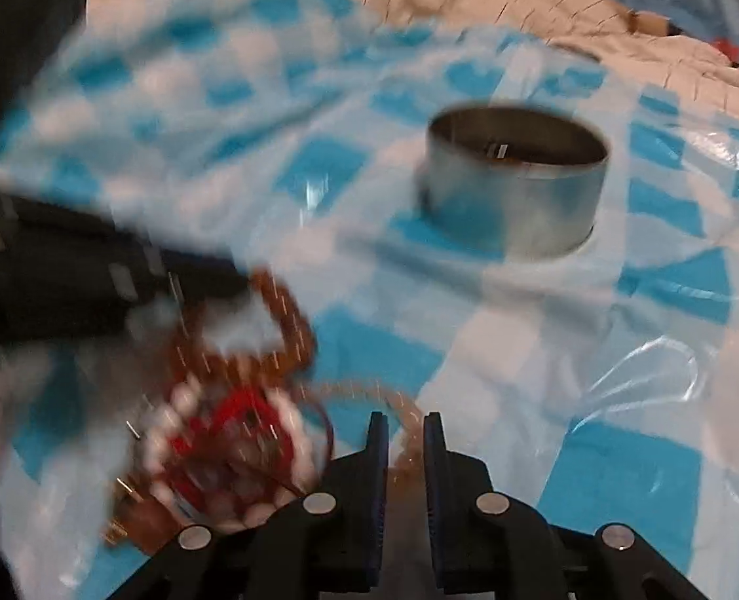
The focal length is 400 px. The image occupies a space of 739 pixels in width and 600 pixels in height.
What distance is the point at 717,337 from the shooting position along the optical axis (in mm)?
115

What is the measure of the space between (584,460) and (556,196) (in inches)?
4.43

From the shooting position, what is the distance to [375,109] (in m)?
0.281

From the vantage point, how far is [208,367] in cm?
12.0

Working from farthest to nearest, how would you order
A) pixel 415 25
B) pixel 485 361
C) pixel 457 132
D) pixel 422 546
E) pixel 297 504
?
pixel 415 25 > pixel 457 132 > pixel 485 361 > pixel 422 546 > pixel 297 504

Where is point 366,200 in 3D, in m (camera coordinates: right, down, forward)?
(-0.002, -0.056, 0.222)

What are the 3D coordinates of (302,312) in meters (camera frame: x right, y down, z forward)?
(-0.030, 0.005, 0.176)

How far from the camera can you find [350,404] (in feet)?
0.461

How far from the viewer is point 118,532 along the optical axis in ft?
0.313

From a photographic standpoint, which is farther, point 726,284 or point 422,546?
point 726,284

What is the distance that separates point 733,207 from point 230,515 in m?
0.364

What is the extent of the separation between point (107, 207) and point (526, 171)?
0.960ft

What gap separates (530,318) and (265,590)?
5.55 inches

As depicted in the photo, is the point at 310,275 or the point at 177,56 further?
the point at 177,56

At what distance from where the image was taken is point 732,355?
10.9cm

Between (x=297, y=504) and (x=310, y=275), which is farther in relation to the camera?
(x=310, y=275)

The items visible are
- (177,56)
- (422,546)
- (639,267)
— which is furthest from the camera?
(177,56)

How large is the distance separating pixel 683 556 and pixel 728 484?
3.7 centimetres

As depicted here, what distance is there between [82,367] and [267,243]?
118mm

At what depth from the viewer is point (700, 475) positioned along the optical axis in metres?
0.094

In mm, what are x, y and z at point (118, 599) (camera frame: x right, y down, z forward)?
(-45, 49, 44)

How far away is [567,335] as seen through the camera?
0.476ft

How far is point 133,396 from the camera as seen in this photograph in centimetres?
13.8
